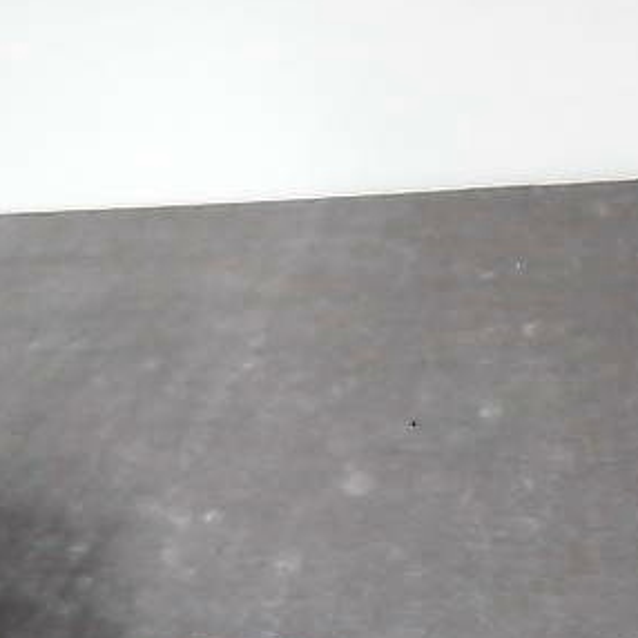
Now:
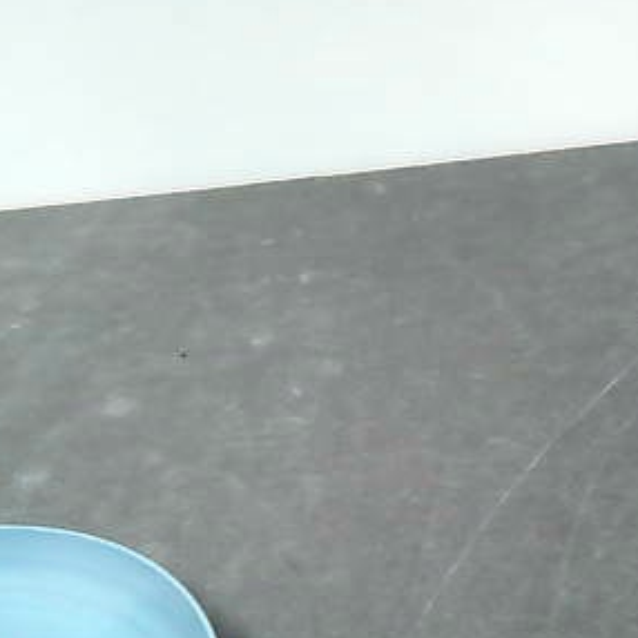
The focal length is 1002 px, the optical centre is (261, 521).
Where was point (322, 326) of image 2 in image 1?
[551, 401]
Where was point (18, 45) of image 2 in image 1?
[245, 47]
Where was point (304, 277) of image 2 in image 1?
[529, 330]
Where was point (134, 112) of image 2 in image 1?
[353, 114]
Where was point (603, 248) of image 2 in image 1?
out of view
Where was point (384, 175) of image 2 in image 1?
[606, 189]
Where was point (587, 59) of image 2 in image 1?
out of view
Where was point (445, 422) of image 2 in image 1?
out of view
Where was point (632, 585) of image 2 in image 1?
out of view
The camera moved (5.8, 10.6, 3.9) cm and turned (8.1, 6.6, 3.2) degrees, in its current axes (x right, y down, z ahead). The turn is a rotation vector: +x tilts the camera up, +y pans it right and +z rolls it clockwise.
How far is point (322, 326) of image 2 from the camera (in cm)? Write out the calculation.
Same point in image 1: (551, 401)
Lens distortion: small
Without the rotation = (551, 401) rotated by (-8.1, -6.6, -3.2) degrees = (425, 532)
Disparity in y = 532 - 326 = 206 px
Pixels from centre = 532 - 521 = 11 px
Depth = (focal length * move down - pixels from centre * move ahead) / disparity = (1002 * 10.6 - 11 * 3.9) / 206 = (10621.2 - 42.9) / 206 = 10578.3 / 206 = 51.4 cm
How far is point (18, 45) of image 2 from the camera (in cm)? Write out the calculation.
Same point in image 1: (245, 47)
Lens distortion: small
Without the rotation = (245, 47) rotated by (-8.1, -6.6, -3.2) degrees = (111, 212)
Disparity in y = 212 - 45 = 167 px
Pixels from centre = 212 - 521 = -309 px
Depth = (focal length * move down - pixels from centre * move ahead) / disparity = (1002 * 10.6 - (-309) * 3.9) / 167 = (10621.2 - (-1205.1)) / 167 = 11826.3 / 167 = 70.8 cm
